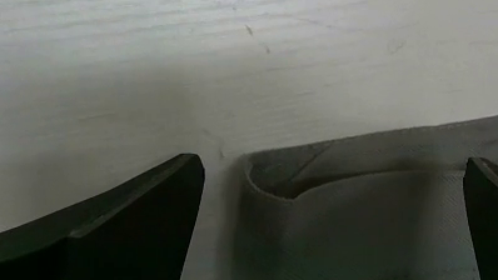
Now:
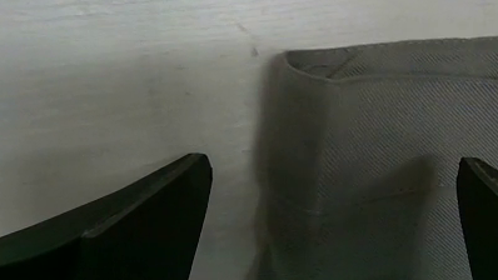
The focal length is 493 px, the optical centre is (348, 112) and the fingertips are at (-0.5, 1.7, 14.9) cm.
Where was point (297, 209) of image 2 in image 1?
out of view
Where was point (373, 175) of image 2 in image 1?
[338, 275]
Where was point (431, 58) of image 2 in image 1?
[398, 148]
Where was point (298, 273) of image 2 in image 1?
out of view
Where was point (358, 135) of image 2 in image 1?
[323, 235]
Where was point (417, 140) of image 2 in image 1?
[385, 236]
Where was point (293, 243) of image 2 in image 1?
out of view
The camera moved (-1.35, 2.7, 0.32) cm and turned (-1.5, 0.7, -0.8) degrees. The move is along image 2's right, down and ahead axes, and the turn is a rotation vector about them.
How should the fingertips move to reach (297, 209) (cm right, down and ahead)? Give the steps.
Match in image 1: out of view, so can't triangulate
Depth by eye ~ 15.2 cm
Right of the camera = (x - centre x) * depth / focal length = (297 - 348) * 15.2 / 493 = -1.6 cm
Down from the camera = (y - centre y) * depth / focal length = (209 - 112) * 15.2 / 493 = 3.0 cm
Offset = (right, down, depth) - fingertips = (-1.6, 3.0, 15.2) - (-0.5, 1.7, 14.9) = (-1.1, 1.3, 0.3) cm
Between the fingers? maybe
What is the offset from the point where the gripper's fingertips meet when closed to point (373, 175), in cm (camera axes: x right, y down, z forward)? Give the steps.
Match in image 1: (338, 275)
Lens distortion: small
Without the rotation = (338, 275) rotated by (1.5, -0.7, 0.8) degrees = (330, 261)
Shift in y = 261 - 175 = 86 px
Pixels from centre = 261 - 112 = 149 px
Depth = (focal length * move down - pixels from centre * move ahead) / shift = (493 * 2.7 - 149 * 0.32) / 86 = (1331.1 - 47.68) / 86 = 1283.42 / 86 = 14.9 cm
Right of the camera = (x - centre x) * depth / focal length = (373 - 348) * 14.9 / 493 = 0.8 cm
Down from the camera = (y - centre y) * depth / focal length = (175 - 112) * 14.9 / 493 = 1.9 cm
Offset = (right, down, depth) - fingertips = (0.8, 1.9, 14.9) - (-0.5, 1.7, 14.9) = (1.3, 0.2, 0.0) cm
Between the fingers? yes
